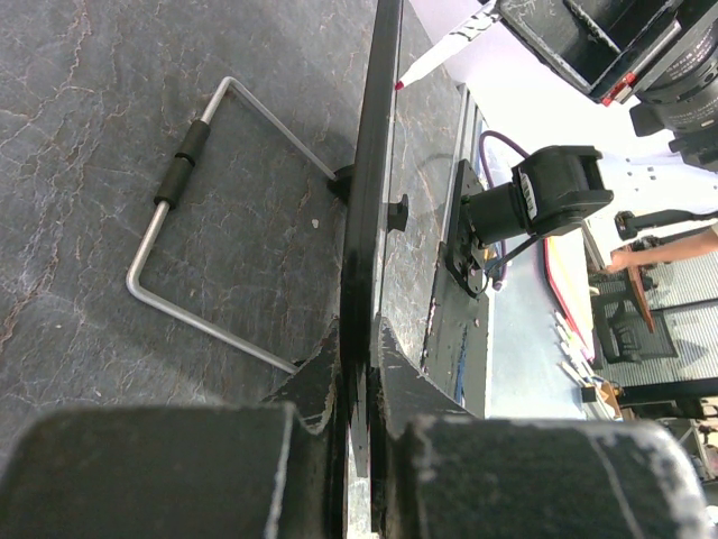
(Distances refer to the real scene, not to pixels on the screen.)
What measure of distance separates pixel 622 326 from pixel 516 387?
13.620 feet

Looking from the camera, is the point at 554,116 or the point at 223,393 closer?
the point at 223,393

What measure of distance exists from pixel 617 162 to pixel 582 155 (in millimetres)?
46

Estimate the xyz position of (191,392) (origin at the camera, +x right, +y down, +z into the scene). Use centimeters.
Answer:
(-7.8, 5.5, 19.7)

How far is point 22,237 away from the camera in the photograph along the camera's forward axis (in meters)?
0.159

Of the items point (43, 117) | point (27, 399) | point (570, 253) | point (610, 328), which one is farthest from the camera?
point (610, 328)

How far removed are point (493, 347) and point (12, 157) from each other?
46.6cm

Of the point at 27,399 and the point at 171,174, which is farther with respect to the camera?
the point at 171,174

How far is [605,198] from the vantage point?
430 millimetres

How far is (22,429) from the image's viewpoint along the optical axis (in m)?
0.145

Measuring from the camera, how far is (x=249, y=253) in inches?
9.71

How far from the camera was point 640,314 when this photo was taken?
355.8 centimetres

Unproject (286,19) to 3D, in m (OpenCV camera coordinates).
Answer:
(-0.062, -0.195, 0.340)

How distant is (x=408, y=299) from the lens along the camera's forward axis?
38.1cm

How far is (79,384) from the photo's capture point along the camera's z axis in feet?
0.530

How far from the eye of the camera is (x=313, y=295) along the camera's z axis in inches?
11.08

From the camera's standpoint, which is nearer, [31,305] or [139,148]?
[31,305]

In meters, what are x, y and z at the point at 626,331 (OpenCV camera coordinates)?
(2.388, 0.561, 3.999)

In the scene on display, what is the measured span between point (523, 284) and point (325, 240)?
472 mm

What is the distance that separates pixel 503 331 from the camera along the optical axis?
1.824 ft

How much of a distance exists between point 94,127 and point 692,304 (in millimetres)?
4216

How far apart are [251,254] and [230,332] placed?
0.158ft

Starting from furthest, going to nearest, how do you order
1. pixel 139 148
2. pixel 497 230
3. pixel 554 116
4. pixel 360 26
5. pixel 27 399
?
1. pixel 554 116
2. pixel 497 230
3. pixel 360 26
4. pixel 139 148
5. pixel 27 399
